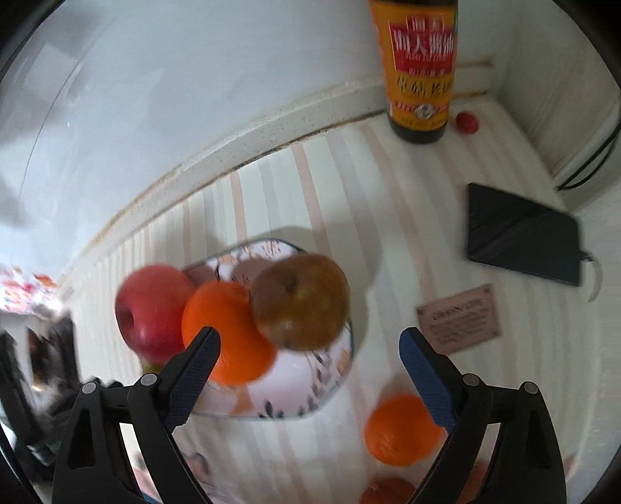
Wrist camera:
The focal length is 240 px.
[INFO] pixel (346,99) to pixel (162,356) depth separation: 3.3 cm.
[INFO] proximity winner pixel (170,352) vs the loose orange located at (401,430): The loose orange located at (401,430).
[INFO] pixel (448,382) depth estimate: 6.6 cm.
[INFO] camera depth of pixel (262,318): 12.7 cm.
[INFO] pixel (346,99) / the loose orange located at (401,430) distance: 28.7 cm.
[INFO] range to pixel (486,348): 15.1 cm.
